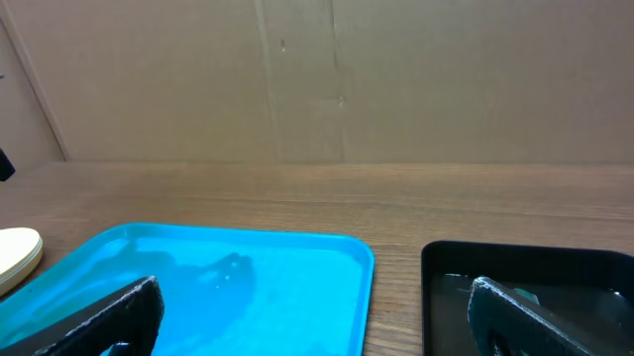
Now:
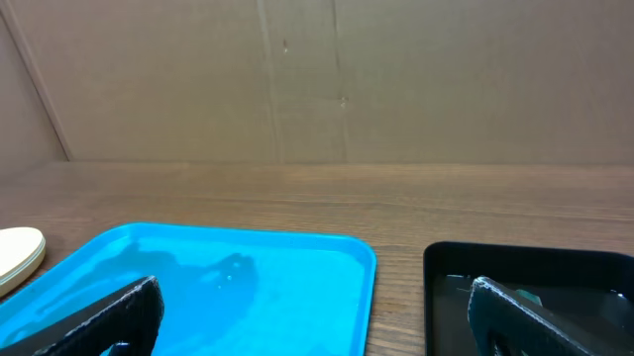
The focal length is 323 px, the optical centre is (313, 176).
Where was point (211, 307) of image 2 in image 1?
[209, 307]
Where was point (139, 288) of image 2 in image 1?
on the gripper
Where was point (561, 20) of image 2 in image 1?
[558, 19]
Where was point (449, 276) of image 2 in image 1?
[447, 275]
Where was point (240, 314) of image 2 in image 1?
[238, 314]
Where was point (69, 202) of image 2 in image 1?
[67, 202]
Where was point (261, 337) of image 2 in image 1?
[258, 337]
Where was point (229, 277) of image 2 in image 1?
[227, 277]
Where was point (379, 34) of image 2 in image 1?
[377, 33]
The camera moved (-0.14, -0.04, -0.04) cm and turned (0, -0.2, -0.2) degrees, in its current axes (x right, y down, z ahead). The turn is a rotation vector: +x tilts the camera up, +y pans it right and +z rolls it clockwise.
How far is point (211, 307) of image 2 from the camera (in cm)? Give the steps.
Same point in image 1: (209, 307)
Lens distortion: small
Corrected for the turn = (209, 307) rotated by (0, 0.2, 0.2) degrees = (210, 306)
Disparity in x = 210 - 211 = -1 px, too small to triangulate
Estimated depth: about 34.1 cm
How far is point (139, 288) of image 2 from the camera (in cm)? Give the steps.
Same point in image 1: it moves with the camera, so can't triangulate
Estimated depth: about 8.8 cm
